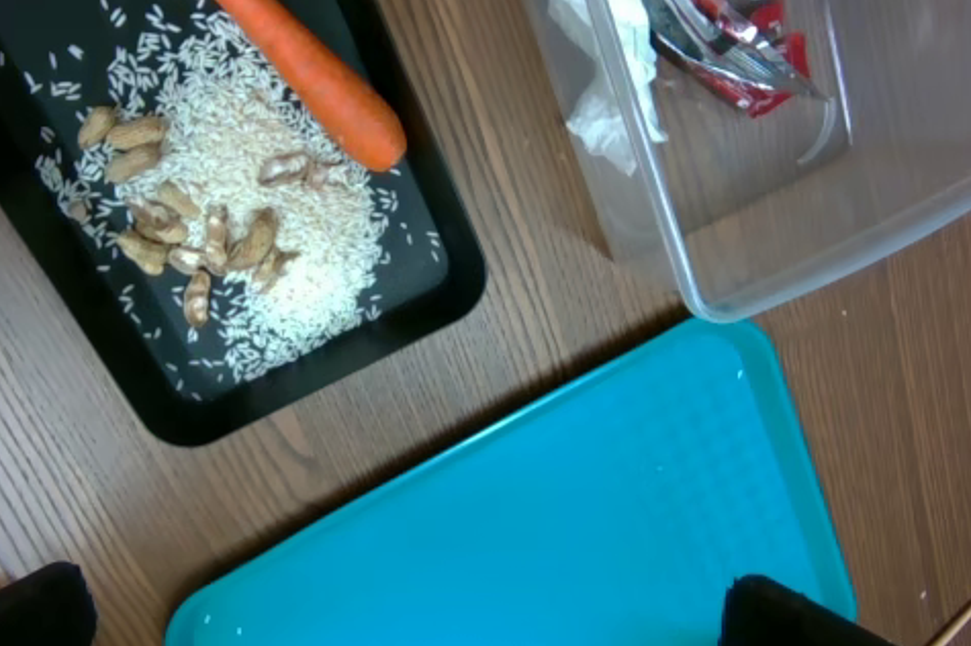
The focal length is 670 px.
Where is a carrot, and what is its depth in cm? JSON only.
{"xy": [350, 109], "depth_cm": 31.0}
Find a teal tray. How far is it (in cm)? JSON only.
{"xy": [495, 600], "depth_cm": 43.1}
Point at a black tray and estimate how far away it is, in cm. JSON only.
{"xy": [191, 403], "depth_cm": 35.9}
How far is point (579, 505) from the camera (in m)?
0.422
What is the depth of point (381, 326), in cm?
36.4
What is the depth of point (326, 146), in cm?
33.0
